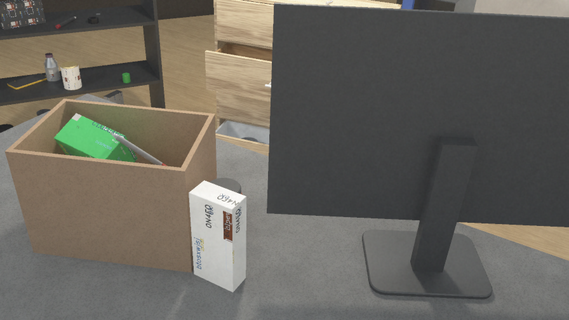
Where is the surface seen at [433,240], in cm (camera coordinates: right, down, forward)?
(26.2, 14.2, 91.8)

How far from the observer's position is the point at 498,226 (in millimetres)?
2108

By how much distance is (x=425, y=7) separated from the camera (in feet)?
8.896

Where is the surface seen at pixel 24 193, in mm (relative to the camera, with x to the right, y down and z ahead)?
(-444, 58, 893)

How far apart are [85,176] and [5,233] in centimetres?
28.5

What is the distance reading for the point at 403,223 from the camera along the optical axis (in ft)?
3.576

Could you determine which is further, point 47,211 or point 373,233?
point 373,233

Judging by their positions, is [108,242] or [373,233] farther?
[373,233]

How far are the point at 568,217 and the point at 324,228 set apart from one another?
0.445 m

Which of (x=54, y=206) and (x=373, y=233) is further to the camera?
(x=373, y=233)

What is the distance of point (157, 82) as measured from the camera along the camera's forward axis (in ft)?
8.024

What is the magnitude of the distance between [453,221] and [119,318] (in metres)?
0.579

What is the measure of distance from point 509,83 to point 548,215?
280 millimetres

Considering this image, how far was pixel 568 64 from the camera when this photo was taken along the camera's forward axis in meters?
0.767

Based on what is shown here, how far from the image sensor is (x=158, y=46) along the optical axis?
236.0 centimetres

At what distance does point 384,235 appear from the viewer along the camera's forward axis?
103.9cm

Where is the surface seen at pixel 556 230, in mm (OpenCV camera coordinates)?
(1094, 285, 2101)

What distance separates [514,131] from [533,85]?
3.17 inches

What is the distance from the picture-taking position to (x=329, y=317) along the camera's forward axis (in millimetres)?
870

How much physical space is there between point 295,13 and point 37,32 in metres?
1.737

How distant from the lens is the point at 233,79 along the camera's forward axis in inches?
72.90
